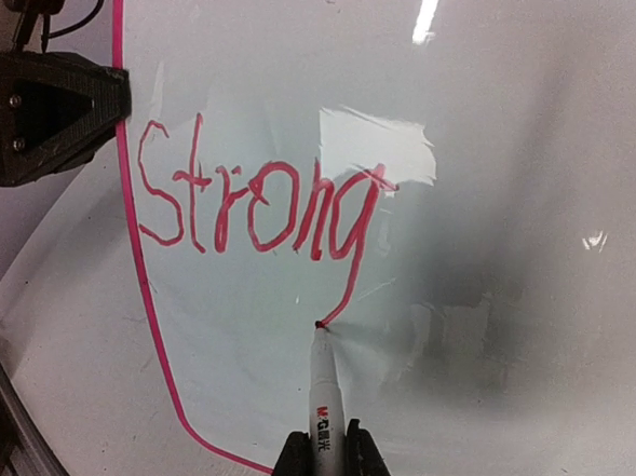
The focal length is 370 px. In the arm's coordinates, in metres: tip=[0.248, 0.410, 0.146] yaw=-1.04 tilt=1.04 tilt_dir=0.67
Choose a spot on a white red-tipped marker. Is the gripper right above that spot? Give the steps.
White red-tipped marker: pixel (325, 416)
Going straight down, the gripper lands at: (381, 456)
Error right in the image ≈ -0.003 m
Error up in the image ≈ 0.007 m
Image right, in the arm's axes = (cos(yaw), sin(yaw)) = (cos(-1.04), sin(-1.04)) = (0.506, -0.862)
Image up, in the arm's axes = (-sin(yaw), cos(yaw)) = (0.862, 0.506)
Move = error right × image right + error up × image up = -0.003 × (0.506, -0.862) + 0.007 × (0.862, 0.506) = (0.005, 0.006) m
Target = tip + move = (0.248, 0.410) + (0.005, 0.006) = (0.253, 0.416) m
Length of the move = √(0.005² + 0.006²) = 0.008 m
Lined up (within 0.02 m)? 0.008 < 0.02, so yes
